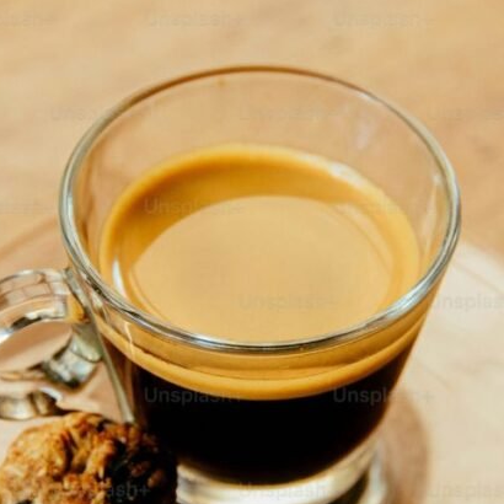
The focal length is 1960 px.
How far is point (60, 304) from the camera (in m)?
0.33
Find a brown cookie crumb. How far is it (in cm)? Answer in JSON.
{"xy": [84, 491], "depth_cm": 31.8}
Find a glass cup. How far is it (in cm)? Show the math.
Location: (160, 365)
Edges: (23, 418), (401, 112)
Apparent span = sqrt((401 - 23)^2 + (418 - 112)^2) = 486 px
Actual span: about 8.2 cm
Distance = focal length * actual span / apparent span = 1960 * 8.2 / 486 = 33.1 cm
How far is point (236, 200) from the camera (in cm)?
34.9
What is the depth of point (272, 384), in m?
0.31
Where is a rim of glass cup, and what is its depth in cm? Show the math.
Location: (258, 347)
Edges: (59, 212), (459, 230)
Apparent span = sqrt((459 - 59)^2 + (230 - 212)^2) = 400 px
Actual span: about 6.3 cm
Distance = focal length * actual span / apparent span = 1960 * 6.3 / 400 = 30.9 cm
